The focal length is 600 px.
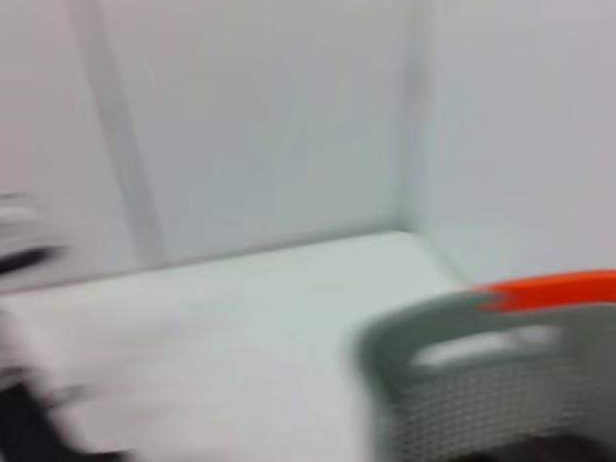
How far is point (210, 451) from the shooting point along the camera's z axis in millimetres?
538

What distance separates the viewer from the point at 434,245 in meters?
0.81

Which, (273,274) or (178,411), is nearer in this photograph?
(178,411)

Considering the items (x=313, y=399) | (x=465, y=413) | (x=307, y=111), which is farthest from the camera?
(x=307, y=111)

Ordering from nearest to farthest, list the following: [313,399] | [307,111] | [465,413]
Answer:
[465,413] → [313,399] → [307,111]

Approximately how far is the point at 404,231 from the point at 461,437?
1.303ft

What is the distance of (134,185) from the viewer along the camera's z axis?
699 millimetres

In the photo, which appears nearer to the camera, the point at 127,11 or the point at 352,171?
the point at 127,11

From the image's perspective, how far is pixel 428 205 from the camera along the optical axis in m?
0.82

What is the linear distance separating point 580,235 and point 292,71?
0.35 meters

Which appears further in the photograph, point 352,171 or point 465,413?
point 352,171

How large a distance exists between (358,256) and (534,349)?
0.35 metres

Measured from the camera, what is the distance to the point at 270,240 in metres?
0.80

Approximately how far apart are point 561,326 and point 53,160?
1.732ft

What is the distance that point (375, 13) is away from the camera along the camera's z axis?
0.67 m

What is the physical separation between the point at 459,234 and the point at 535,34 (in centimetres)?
28.2

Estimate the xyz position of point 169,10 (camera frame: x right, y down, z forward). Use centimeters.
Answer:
(-13.7, -21.8, 60.3)

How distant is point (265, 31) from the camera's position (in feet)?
2.11

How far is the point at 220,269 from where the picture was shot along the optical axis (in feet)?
2.50

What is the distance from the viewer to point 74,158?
2.168ft

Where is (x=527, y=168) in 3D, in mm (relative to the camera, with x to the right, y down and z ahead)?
(217, -62, 597)

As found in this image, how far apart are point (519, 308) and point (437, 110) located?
0.36 metres

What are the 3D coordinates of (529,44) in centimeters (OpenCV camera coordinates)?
(20.1, -17.0, 55.2)
